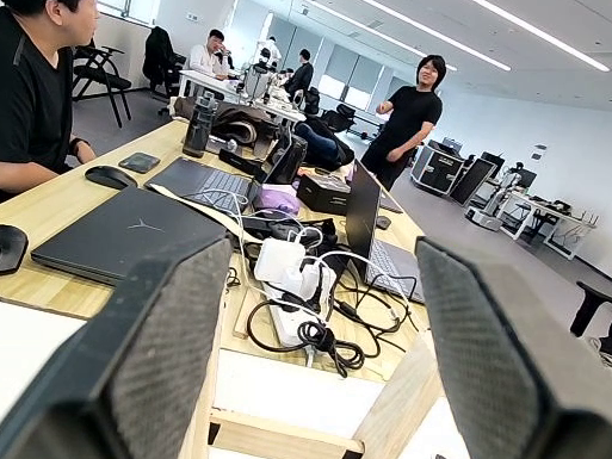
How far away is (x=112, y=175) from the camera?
864mm

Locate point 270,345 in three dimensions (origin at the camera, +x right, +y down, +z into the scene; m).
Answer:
(-0.055, 0.178, 0.556)

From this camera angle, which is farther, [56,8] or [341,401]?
[56,8]

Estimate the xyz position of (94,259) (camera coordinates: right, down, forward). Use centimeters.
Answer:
(-31.8, 4.6, 56.6)

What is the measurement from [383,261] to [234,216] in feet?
1.456

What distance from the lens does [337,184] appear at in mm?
1392

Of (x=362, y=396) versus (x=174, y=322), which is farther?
(x=362, y=396)

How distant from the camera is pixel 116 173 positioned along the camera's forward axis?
34.36 inches

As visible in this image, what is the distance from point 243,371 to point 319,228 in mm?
583

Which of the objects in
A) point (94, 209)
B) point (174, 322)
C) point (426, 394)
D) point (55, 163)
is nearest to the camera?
point (174, 322)

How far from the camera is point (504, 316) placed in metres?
0.059

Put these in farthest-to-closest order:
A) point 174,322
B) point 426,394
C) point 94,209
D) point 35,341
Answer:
1. point 94,209
2. point 35,341
3. point 426,394
4. point 174,322

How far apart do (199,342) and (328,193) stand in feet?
3.938

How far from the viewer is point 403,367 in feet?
0.882

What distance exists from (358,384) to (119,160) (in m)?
0.874

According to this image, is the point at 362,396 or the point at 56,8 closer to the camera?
the point at 362,396

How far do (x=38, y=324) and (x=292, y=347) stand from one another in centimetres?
31.8

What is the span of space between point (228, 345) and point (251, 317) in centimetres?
6.3

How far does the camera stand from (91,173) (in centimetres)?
84.8

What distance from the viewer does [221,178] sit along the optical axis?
1.179 metres

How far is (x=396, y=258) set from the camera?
1113mm

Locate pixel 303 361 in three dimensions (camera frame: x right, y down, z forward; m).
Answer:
(-0.004, 0.203, 0.550)

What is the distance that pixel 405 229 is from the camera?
151.2cm
